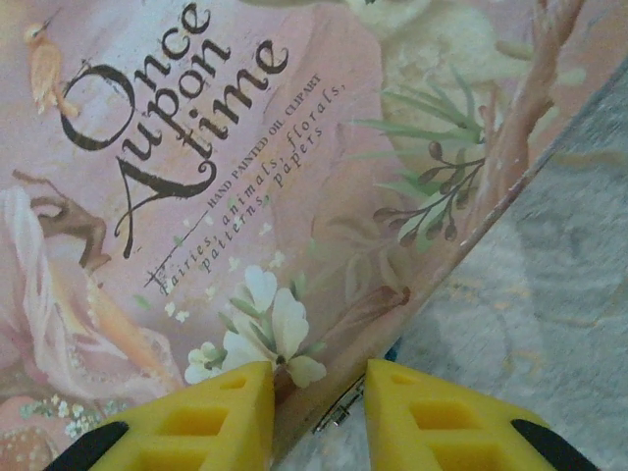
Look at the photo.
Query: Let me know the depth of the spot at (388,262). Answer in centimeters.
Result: around 8.9 cm
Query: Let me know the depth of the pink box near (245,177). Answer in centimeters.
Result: around 9.9 cm
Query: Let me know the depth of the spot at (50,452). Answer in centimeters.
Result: around 10.9 cm
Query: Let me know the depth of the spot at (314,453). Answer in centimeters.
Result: around 17.2 cm
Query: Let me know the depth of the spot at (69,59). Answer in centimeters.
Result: around 11.4 cm
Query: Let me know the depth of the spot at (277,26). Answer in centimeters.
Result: around 9.8 cm
